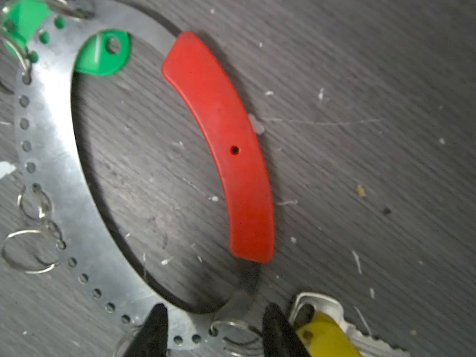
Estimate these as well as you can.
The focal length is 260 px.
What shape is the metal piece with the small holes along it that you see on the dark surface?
It is a flat, rounded oval loop with an open middle.

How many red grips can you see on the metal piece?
Just one.

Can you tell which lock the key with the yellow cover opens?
No, I can't tell from the photo which lock it opens.

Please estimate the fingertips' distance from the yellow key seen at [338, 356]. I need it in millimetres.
Distance is 49 millimeters.

